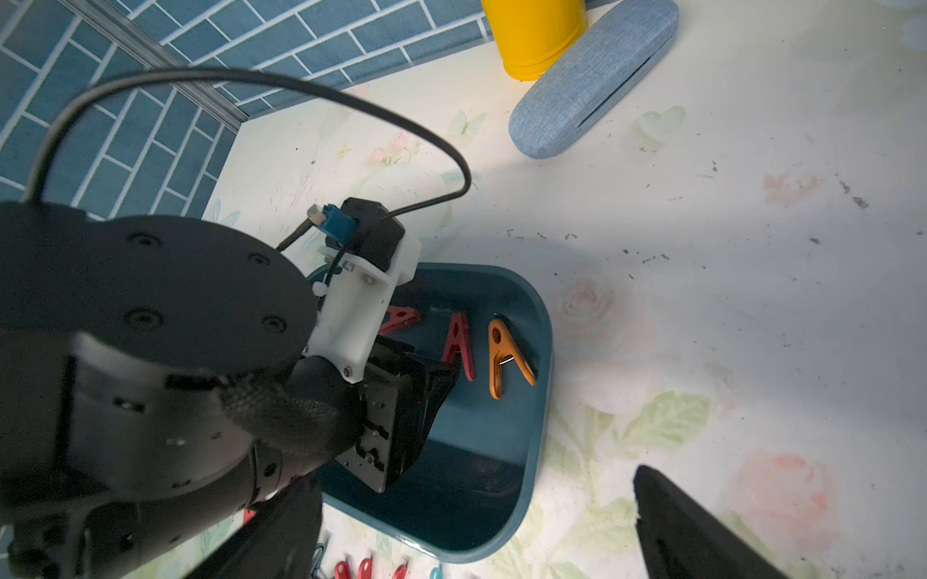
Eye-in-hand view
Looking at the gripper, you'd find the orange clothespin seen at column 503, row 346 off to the right in this shot.
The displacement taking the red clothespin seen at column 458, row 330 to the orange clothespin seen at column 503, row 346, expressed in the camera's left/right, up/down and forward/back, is 3.6 cm to the right, 0.9 cm down and 2.6 cm back.
